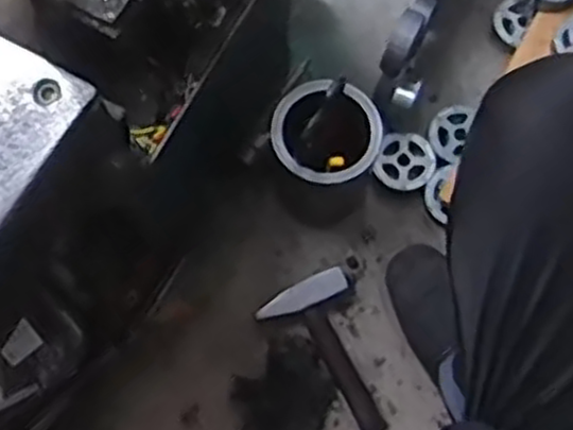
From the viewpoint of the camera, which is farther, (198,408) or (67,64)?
(198,408)

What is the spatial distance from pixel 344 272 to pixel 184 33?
1.185 ft

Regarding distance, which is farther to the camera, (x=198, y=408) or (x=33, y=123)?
(x=198, y=408)

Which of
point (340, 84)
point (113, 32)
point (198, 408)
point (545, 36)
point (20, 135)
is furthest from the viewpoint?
point (545, 36)

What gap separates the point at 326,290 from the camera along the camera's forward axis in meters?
0.950

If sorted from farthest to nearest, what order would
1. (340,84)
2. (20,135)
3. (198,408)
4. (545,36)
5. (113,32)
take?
(545,36)
(198,408)
(340,84)
(113,32)
(20,135)

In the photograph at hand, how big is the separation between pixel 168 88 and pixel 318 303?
327 millimetres

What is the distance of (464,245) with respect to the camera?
578mm

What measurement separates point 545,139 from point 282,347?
501 mm

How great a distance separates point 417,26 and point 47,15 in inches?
16.94

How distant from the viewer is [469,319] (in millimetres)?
585

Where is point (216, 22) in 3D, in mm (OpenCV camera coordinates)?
(-64, -178, 728)

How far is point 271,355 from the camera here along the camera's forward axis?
37.25 inches

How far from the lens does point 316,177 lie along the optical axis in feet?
2.789

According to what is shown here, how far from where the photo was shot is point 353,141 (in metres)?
0.859

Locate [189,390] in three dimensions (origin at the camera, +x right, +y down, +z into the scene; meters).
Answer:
(-0.112, 0.202, 0.927)

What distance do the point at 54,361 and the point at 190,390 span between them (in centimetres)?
15.8

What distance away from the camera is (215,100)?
977 mm

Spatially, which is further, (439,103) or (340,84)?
(439,103)

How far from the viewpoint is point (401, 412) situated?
94.3cm

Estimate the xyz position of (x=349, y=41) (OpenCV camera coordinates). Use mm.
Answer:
(87, -238, 1084)

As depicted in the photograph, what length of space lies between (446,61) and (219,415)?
0.546 metres

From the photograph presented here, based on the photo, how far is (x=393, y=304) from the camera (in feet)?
3.188
